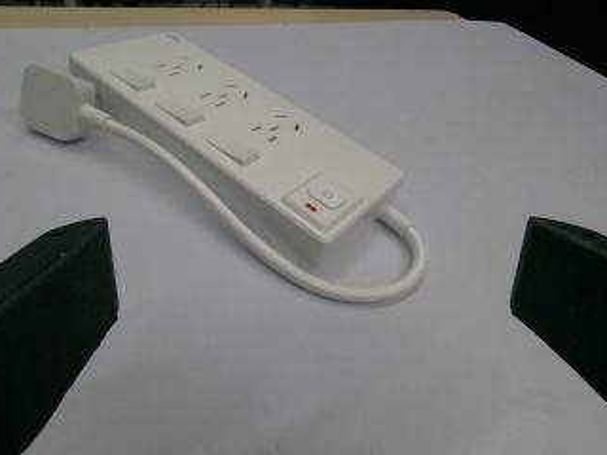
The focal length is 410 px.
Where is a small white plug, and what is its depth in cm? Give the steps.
Position in the image: (55, 93)
Endpoints: (46, 133), (65, 74)
Size in the image = sqrt((65 - 46)**2 + (133 - 74)**2) = 62 px
Physical size ~ 3.6 cm
Depth = focal length * physical size / size in the image = 410 * 3.6 / 62 = 23.8 cm
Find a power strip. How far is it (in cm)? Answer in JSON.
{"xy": [304, 184], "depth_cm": 21.4}
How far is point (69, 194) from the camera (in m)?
0.21
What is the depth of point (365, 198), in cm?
21.9
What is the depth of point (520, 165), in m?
0.33
